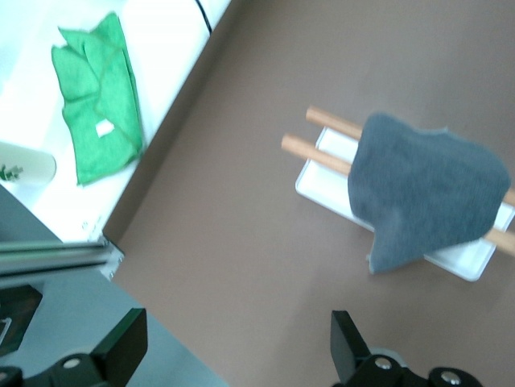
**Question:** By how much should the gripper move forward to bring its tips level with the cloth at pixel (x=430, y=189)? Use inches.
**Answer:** Approx. 3.8in.

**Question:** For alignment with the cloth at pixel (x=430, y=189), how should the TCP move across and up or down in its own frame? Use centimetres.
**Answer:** Shift 15.0cm right and 6.0cm up.

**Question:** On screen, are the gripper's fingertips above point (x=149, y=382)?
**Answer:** Yes.

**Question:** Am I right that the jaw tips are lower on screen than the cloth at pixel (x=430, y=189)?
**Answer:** Yes.

